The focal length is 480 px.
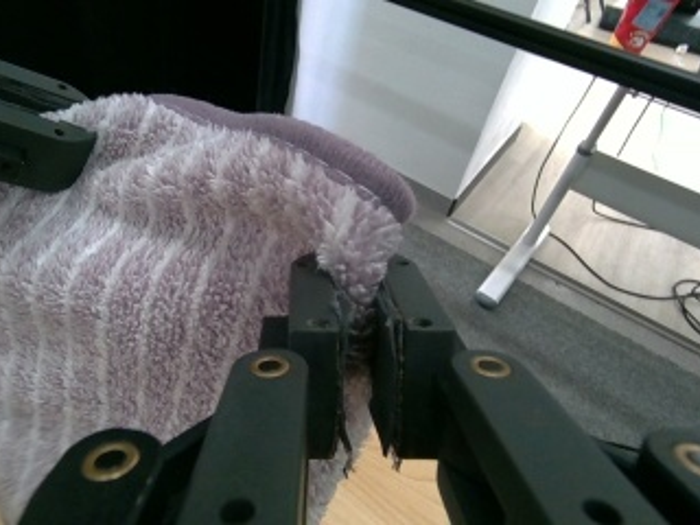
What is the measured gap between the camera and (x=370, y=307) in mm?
95

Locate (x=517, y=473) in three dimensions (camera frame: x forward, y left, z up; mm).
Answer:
(54, -18, -23)

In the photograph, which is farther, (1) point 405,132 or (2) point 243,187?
(1) point 405,132

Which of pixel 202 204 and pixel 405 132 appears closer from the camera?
pixel 202 204

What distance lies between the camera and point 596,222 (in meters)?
1.91

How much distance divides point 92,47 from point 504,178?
1.53m

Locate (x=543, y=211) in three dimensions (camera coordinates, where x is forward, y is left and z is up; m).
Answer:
(1.569, -0.611, 0.164)

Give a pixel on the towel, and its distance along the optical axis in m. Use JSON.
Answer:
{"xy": [141, 318], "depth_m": 0.134}

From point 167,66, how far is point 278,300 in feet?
4.64

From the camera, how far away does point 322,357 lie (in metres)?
0.08

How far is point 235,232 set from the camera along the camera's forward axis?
125 mm

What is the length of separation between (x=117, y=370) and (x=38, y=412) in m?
0.04

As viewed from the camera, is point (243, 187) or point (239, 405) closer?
point (239, 405)

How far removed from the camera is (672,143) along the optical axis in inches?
84.48

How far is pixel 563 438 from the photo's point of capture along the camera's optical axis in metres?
0.06

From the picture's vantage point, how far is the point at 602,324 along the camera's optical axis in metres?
1.52

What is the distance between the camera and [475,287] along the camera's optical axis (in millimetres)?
1511

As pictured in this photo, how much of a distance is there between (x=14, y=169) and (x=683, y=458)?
0.16 m
